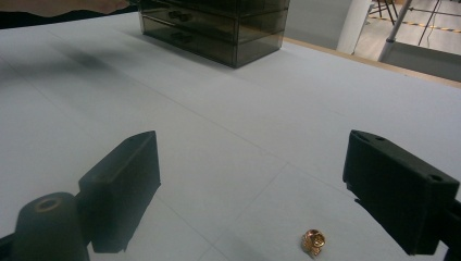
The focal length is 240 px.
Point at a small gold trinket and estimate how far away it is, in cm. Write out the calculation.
Location: (312, 243)
Edges: (303, 236), (320, 246)
Size in the image = sqrt((320 - 303)^2 + (246 - 236)^2) = 20 px
Physical size ≈ 1.1 cm
Distance = focal length * physical size / size in the image = 240 * 1.1 / 20 = 13.2 cm
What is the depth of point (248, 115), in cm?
25.3
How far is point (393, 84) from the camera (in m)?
0.334
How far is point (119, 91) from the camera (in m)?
0.276
